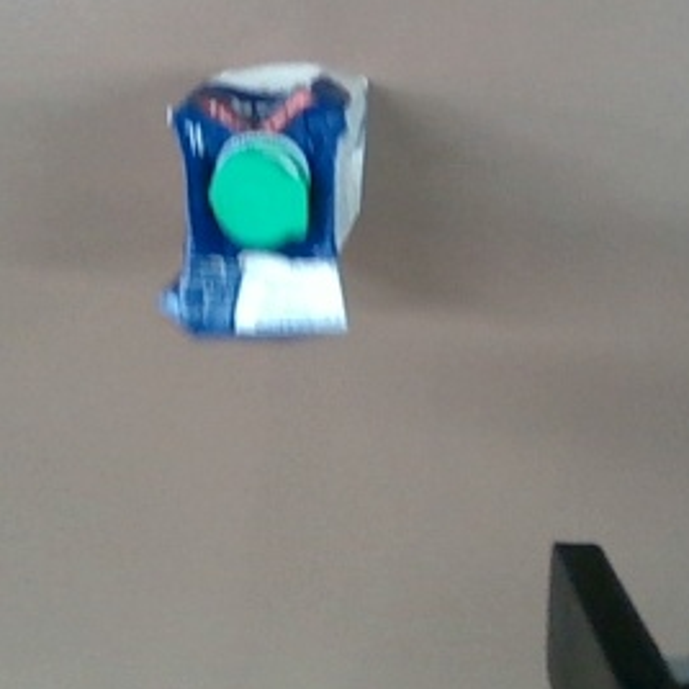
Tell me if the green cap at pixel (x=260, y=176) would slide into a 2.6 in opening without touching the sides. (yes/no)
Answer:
Yes.
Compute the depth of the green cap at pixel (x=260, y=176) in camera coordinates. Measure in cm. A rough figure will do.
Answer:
Approximately 31 cm.
